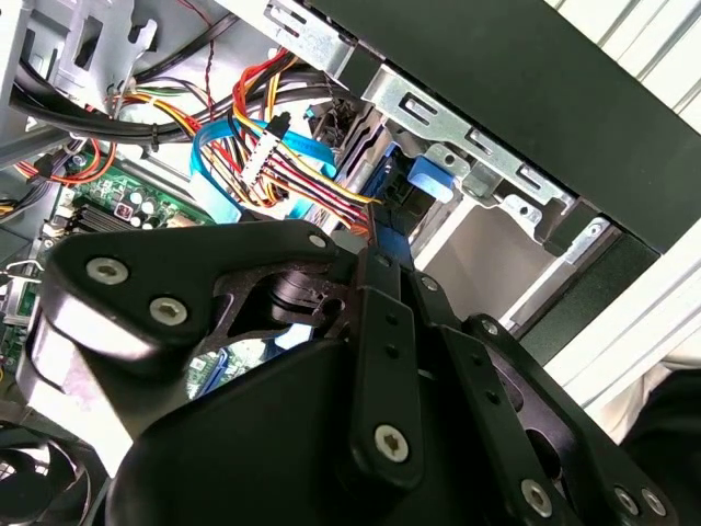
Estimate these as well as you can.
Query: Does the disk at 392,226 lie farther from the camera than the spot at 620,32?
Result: No.
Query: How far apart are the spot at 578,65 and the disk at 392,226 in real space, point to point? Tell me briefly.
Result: They're about 7.4 cm apart.
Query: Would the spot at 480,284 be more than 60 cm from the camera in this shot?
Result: No.
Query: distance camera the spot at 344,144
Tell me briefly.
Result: I'd estimate 25.1 cm.
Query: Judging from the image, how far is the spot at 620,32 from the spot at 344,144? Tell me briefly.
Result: Just about 20.1 cm.
